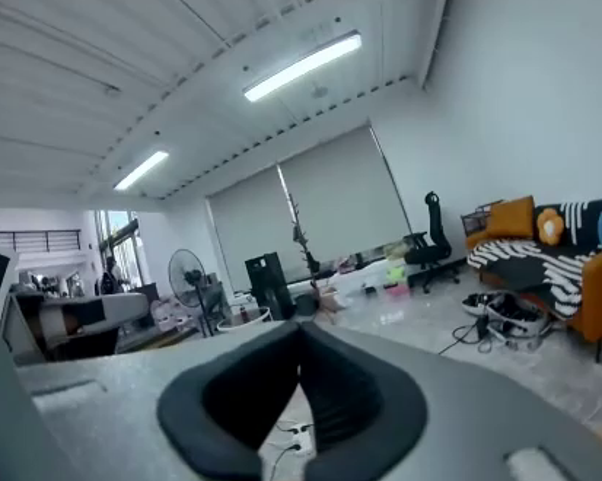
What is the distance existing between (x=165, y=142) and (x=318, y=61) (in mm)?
2321

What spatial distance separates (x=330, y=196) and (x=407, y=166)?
1.308 meters

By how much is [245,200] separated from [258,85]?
2.624m

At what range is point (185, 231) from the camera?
175.73 inches

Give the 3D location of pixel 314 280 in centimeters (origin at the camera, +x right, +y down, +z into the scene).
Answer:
(19.5, 60.1, 329.5)

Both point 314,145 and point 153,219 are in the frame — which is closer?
point 314,145

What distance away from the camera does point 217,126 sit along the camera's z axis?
8.959 feet

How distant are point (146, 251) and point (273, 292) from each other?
3843 mm

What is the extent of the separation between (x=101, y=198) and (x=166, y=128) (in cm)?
216.0

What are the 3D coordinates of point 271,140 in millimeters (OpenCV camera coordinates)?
(-519, -1757, 3643)

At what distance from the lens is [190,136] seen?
272.3 centimetres

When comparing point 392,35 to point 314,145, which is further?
point 314,145

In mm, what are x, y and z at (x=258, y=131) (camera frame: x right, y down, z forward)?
(-684, -1734, 3259)

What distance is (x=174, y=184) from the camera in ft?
13.316

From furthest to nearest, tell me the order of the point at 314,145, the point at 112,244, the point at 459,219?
the point at 112,244, the point at 314,145, the point at 459,219

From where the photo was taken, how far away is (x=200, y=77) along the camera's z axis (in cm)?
177.1

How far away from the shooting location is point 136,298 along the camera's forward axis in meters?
0.191

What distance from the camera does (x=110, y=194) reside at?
3.326 metres

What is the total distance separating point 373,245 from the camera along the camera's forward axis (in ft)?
11.379

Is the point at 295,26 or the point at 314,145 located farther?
the point at 314,145

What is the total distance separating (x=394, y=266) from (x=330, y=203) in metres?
1.422

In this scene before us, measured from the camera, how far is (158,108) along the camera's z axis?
1958mm

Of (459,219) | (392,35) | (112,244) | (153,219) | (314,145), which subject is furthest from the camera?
(153,219)
